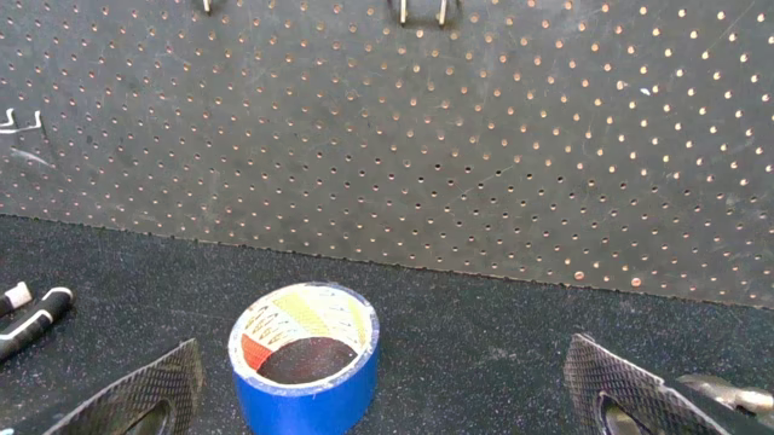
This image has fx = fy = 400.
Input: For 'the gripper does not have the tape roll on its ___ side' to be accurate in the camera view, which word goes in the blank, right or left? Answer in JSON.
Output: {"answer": "right"}
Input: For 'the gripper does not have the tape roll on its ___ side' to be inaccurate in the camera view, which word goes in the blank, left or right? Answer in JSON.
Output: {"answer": "left"}
